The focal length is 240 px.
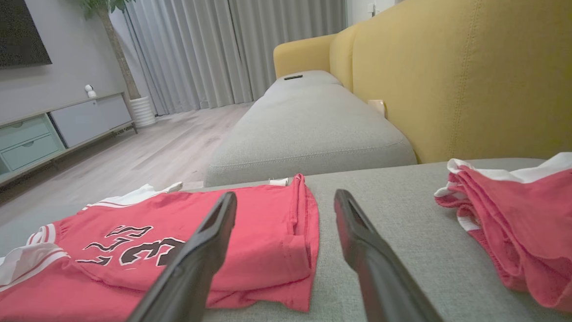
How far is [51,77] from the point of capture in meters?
2.294

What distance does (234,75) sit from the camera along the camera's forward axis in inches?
143.06

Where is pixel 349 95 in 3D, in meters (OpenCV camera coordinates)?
(0.282, -0.290, 1.105)

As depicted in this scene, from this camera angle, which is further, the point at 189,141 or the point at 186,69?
the point at 186,69

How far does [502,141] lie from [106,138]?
11.729ft

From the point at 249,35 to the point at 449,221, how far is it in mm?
3710

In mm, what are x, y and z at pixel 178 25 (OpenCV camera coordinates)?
(-1492, -1876, 3438)

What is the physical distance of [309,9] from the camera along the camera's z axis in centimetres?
327.5

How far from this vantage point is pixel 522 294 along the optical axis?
0.166 metres

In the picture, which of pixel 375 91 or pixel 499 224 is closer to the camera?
pixel 499 224

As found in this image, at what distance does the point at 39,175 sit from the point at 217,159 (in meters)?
2.347

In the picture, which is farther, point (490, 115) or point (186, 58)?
point (186, 58)

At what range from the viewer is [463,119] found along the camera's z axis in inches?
19.33

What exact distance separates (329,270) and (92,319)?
0.690 ft

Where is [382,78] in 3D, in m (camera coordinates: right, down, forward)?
(0.348, -0.298, 0.906)

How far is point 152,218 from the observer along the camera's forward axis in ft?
1.088

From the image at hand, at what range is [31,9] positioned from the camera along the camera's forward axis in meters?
2.160

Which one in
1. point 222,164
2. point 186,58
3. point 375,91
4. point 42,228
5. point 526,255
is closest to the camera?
point 526,255

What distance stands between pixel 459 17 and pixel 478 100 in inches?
6.15

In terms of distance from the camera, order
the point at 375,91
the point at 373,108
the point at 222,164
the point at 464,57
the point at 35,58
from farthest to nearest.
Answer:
1. the point at 35,58
2. the point at 375,91
3. the point at 373,108
4. the point at 222,164
5. the point at 464,57

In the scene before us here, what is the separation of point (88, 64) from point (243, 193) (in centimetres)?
342.6

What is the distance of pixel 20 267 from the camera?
23.4 centimetres

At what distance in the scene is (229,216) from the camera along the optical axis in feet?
0.305
